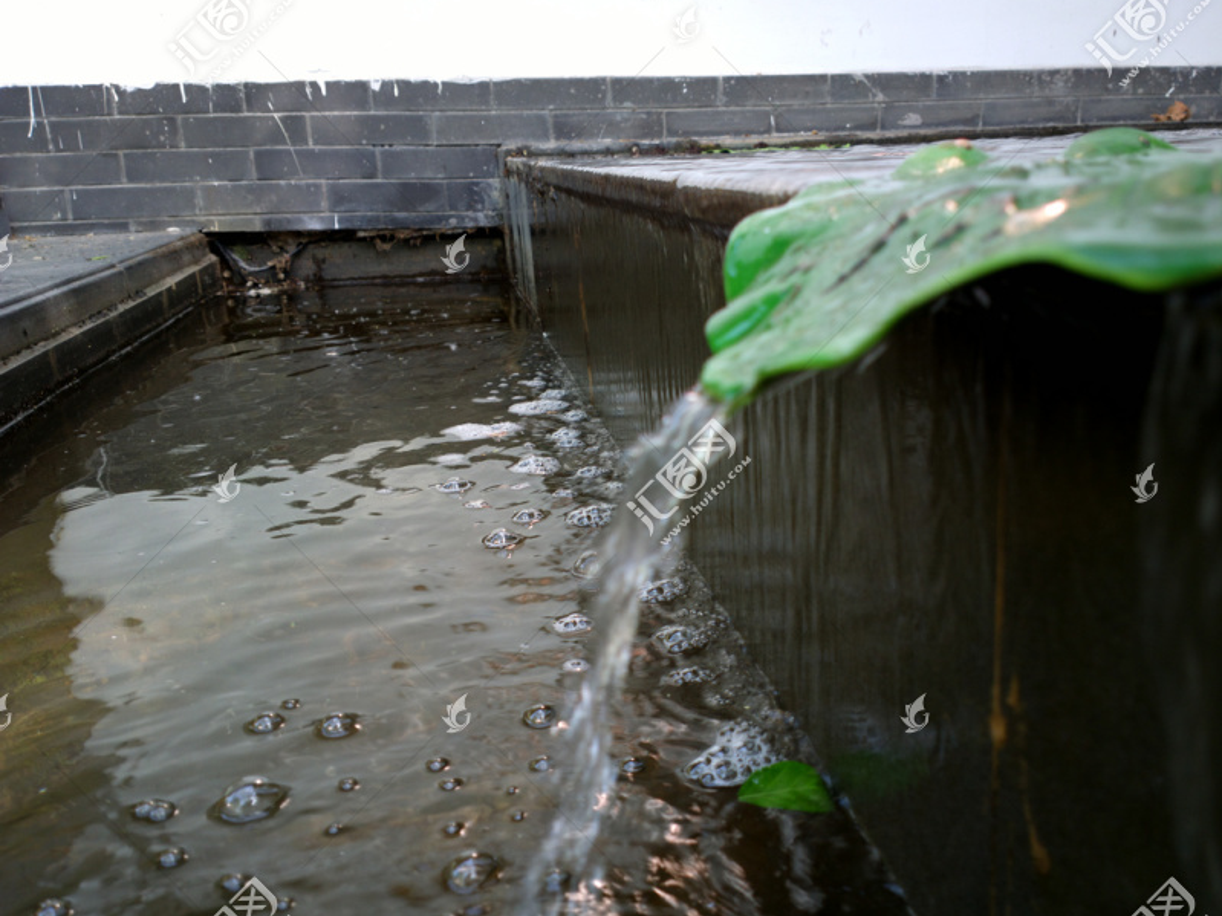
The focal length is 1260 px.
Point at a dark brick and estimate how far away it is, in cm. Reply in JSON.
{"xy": [113, 133], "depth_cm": 247.3}
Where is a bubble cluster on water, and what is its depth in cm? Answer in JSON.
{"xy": [733, 756], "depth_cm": 71.6}
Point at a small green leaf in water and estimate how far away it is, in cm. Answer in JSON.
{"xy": [786, 788], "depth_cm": 67.2}
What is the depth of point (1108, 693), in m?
0.448
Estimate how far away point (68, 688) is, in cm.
79.6
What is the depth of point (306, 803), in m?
0.686
